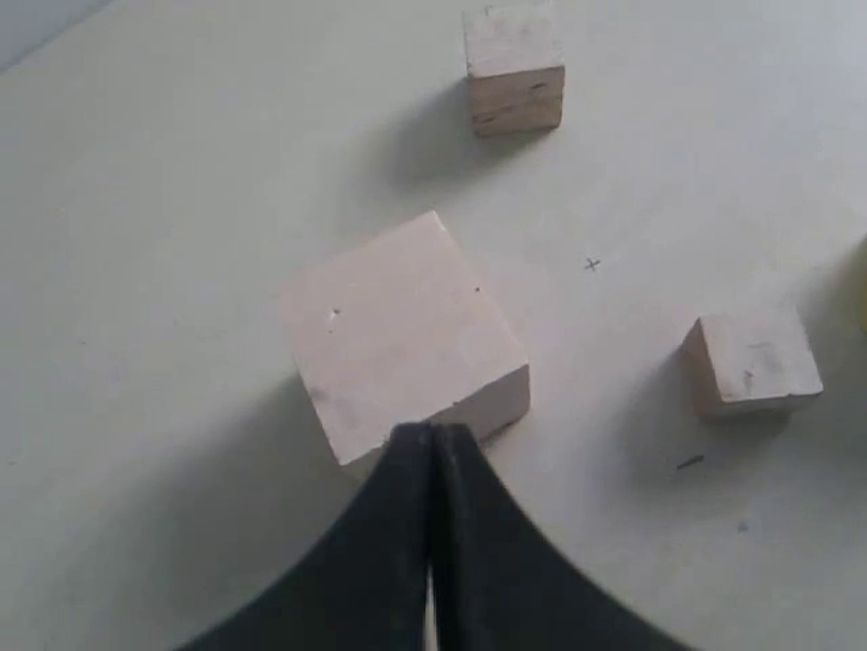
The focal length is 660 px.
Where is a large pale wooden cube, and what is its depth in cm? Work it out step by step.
Location: (403, 335)
Endpoints: (309, 395), (498, 307)
Span in pixels = √((498 − 309)² + (395 − 307)²) = 208 px
True span ≈ 8.1 cm
Distance = focal length × true span ÷ span in pixels = 660 × 8.1 ÷ 208 = 25.7 cm
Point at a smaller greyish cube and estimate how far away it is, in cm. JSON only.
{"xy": [751, 358], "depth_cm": 28.1}
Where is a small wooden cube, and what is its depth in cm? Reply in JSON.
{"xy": [512, 68], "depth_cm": 35.2}
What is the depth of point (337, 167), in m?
0.400
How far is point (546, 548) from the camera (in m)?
0.078
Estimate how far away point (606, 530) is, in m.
0.297
